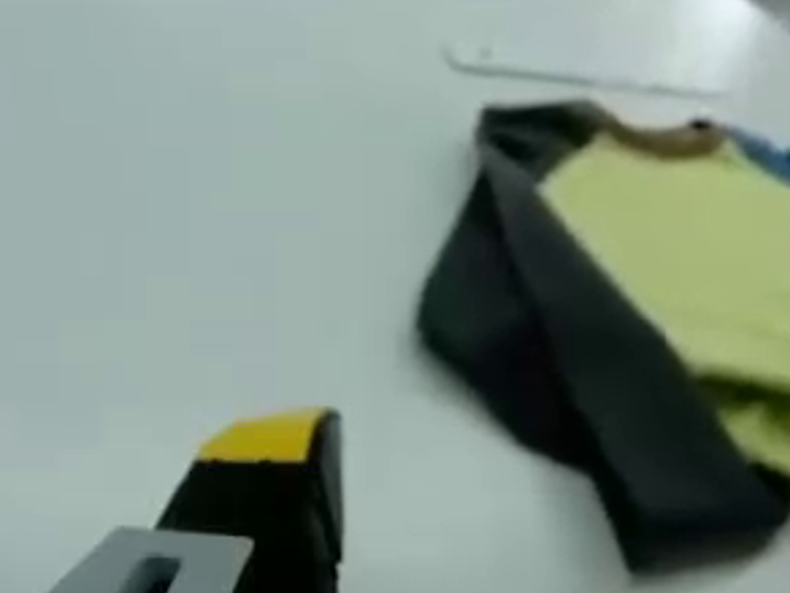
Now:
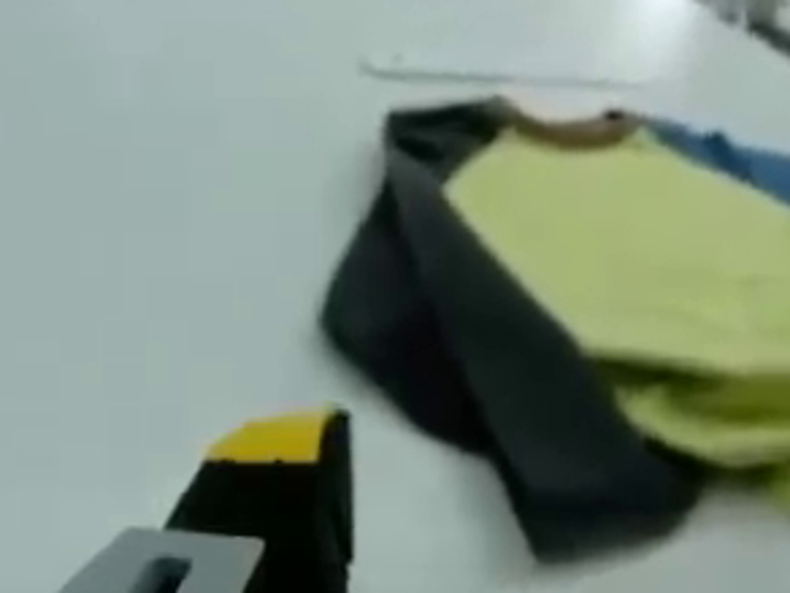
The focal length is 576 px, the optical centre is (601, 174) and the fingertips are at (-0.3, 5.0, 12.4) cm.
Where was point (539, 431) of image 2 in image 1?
[645, 448]
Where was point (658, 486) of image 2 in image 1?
[758, 506]
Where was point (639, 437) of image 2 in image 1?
[745, 459]
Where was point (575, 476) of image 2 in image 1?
[688, 496]
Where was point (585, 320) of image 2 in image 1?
[687, 336]
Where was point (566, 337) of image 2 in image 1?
[673, 353]
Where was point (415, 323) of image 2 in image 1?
[519, 331]
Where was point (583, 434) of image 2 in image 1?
[687, 453]
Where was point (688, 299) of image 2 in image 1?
[779, 318]
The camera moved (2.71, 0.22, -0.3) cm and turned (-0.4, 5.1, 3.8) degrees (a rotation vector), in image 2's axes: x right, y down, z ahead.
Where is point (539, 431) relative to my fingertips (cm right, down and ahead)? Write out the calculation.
In image 1: (645, 448)
Lens distortion: too large to triangulate
Depth ≈ 18.5 cm
Right of the camera ≈ -2.1 cm
Down from the camera ≈ 8.9 cm
From the fingertips = (right, down, depth) - fingertips = (-2.1, 8.9, 18.5) - (-0.3, 5.0, 12.4) = (-1.8, 3.9, 6.1) cm
Between the fingers? no
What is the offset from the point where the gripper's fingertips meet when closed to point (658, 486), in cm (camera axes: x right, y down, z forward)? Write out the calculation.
In image 1: (758, 506)
Lens distortion: too large to triangulate
Depth ≈ 18.3 cm
Right of the camera ≈ 2.0 cm
Down from the camera ≈ 11.1 cm
From the fingertips = (right, down, depth) - fingertips = (2.0, 11.1, 18.3) - (-0.3, 5.0, 12.4) = (2.3, 6.1, 5.9) cm
Between the fingers? no
